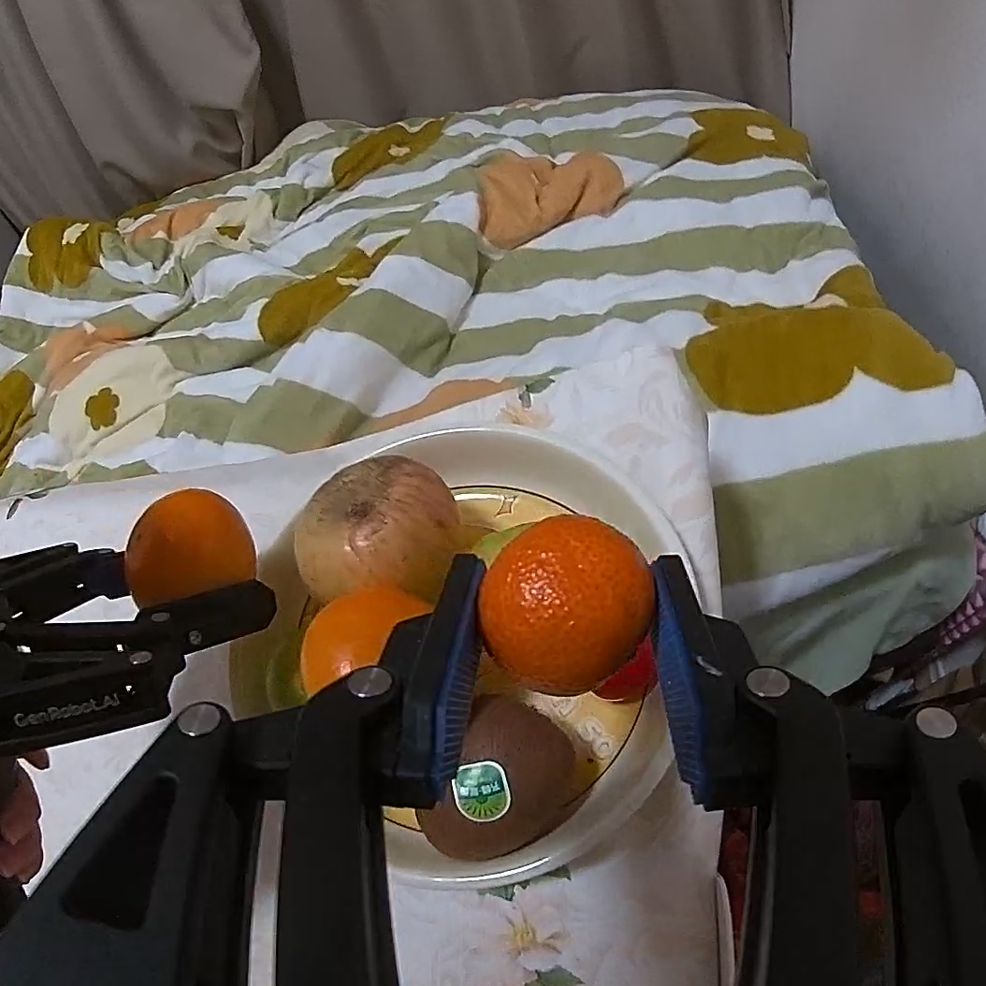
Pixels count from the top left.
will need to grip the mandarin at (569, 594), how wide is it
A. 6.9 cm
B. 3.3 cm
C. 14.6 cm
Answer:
B
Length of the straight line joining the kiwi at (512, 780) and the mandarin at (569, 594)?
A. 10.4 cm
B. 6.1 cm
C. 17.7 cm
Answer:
A
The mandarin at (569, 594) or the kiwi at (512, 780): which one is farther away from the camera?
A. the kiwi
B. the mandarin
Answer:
A
